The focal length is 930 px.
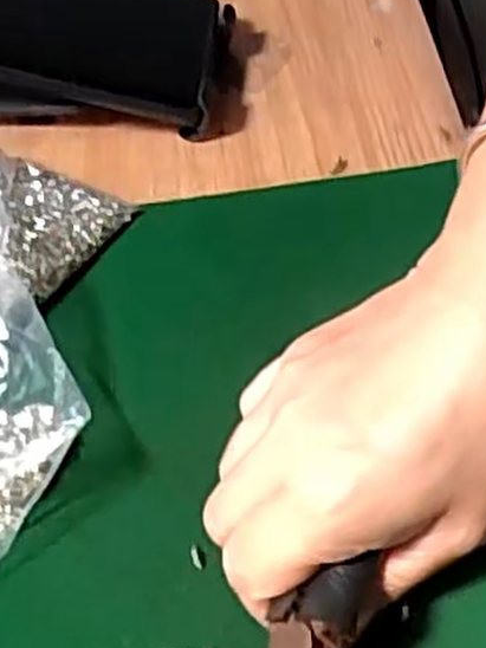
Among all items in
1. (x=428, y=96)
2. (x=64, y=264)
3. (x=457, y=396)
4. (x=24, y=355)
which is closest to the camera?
(x=457, y=396)

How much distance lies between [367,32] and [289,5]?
4.4 centimetres

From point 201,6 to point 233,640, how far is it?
0.866 ft

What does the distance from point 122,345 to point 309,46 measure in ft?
0.577

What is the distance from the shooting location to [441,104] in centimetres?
39.0

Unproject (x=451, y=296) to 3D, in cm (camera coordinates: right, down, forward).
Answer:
(5.6, -0.8, 24.5)

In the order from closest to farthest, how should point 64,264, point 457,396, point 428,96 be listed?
point 457,396, point 64,264, point 428,96

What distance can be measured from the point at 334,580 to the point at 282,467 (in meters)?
0.031

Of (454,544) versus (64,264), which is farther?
(64,264)

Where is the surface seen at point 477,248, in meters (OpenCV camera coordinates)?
(0.064, -0.021, 0.250)

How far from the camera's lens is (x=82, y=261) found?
35.9 cm

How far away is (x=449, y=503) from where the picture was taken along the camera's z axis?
0.793 feet

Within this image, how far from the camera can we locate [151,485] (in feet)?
1.031

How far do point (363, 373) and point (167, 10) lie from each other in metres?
0.235

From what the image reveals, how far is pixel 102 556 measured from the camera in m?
0.303

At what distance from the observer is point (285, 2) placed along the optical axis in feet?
1.450

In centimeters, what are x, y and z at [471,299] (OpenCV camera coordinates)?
(6.0, -0.6, 24.2)

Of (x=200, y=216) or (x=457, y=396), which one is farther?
(x=200, y=216)

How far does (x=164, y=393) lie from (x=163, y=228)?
7.2 centimetres

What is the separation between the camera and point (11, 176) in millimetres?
363

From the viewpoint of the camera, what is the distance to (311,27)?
0.431 metres

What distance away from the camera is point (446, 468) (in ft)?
0.776

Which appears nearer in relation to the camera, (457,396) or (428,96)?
(457,396)
